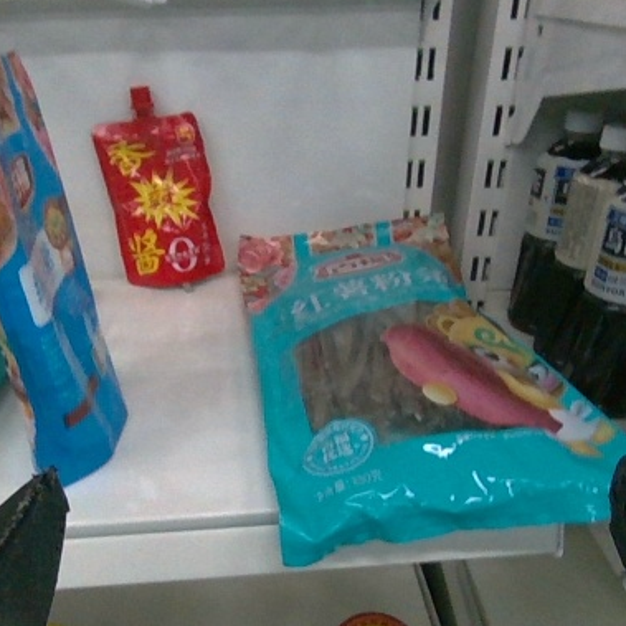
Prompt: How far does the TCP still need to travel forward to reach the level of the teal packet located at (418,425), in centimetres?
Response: 21.4 cm.

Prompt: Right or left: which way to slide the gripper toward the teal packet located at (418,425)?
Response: Right.

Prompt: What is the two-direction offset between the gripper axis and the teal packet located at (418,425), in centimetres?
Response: Right: 7.2 cm; down: 14.7 cm.

